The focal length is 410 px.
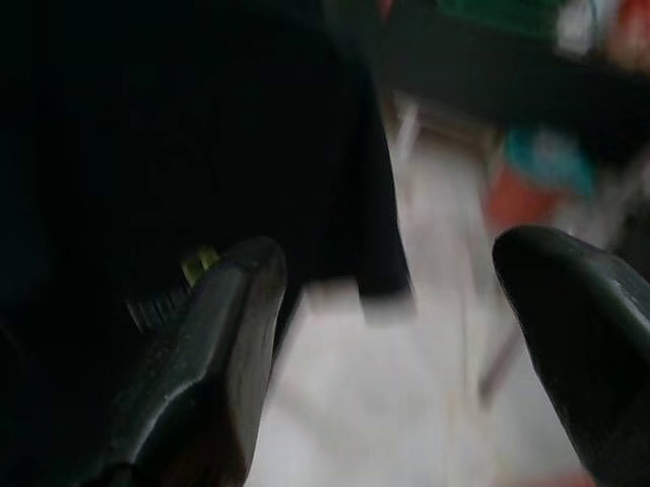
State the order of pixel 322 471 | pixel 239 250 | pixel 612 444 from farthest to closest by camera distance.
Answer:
pixel 322 471
pixel 239 250
pixel 612 444

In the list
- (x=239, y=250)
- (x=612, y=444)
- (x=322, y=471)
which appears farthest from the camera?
(x=322, y=471)

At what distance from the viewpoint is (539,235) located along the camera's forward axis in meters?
0.088

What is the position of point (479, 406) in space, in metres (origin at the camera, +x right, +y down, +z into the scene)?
(0.332, 0.362, 0.895)

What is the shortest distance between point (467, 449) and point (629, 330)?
2.942ft

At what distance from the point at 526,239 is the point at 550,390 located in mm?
31

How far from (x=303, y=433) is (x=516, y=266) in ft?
2.554

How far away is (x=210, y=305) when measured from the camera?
6.5cm

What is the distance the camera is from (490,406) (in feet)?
2.954

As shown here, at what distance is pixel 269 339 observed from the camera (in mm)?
87

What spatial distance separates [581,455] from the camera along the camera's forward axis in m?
0.072

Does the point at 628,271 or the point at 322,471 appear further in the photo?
the point at 322,471

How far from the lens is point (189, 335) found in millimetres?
61

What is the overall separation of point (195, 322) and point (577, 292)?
0.209 ft

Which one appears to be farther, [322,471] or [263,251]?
[322,471]

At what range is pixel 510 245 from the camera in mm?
96

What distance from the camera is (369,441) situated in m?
0.793

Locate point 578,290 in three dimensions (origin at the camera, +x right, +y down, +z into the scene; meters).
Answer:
(0.043, 0.009, 0.071)

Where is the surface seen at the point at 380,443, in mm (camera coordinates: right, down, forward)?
(102, 394, 795)

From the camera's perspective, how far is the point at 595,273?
2.74 inches

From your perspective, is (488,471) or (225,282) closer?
(225,282)
